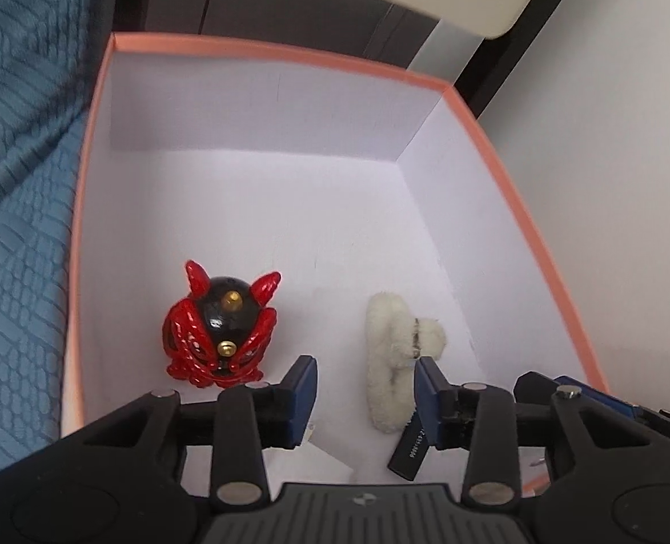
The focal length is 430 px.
Depth reading at the point at (x=345, y=63)? (Unit: cm) -> 33.5 cm
Please report the distance between the lens and the point at (x=247, y=331). (Unit: cm) -> 22.4 cm
From the camera, how far is the white plush toy? (Unit: cm)
Answer unknown if you can't see it. -> 29.2 cm
